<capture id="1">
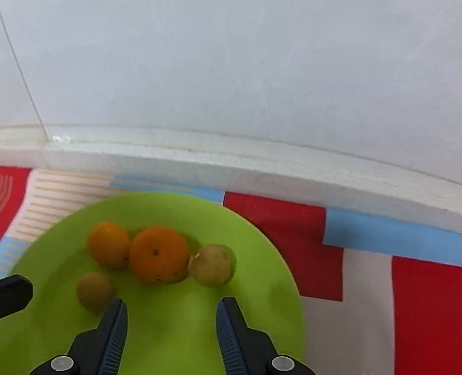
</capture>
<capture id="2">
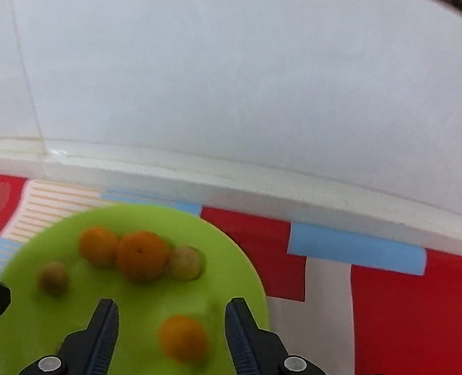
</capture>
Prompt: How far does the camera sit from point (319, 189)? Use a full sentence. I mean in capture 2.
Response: The estimated depth of point (319, 189) from the camera is 276 mm.

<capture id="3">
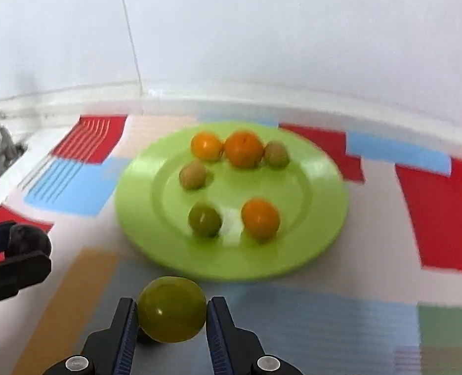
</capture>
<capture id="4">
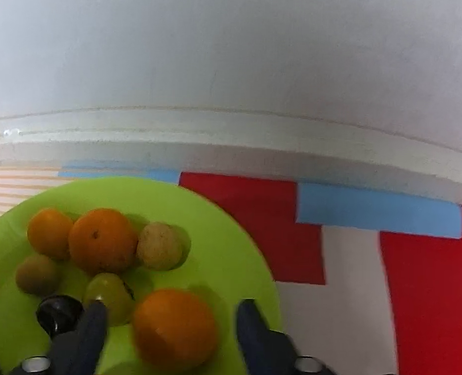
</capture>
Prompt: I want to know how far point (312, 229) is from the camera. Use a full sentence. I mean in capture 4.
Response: The z-distance from the camera to point (312, 229) is 206 mm.

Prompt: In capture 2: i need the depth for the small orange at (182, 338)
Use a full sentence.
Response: The small orange at (182, 338) has a depth from the camera of 171 mm.

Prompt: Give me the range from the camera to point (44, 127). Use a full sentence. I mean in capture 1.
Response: The depth of point (44, 127) is 260 mm.

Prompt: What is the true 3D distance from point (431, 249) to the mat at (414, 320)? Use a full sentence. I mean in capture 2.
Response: distance from point (431, 249) to the mat at (414, 320) is roughly 86 mm

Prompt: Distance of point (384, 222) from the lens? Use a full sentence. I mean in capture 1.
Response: Point (384, 222) is at a depth of 238 mm.

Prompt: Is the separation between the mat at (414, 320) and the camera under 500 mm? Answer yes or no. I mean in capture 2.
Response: Yes.

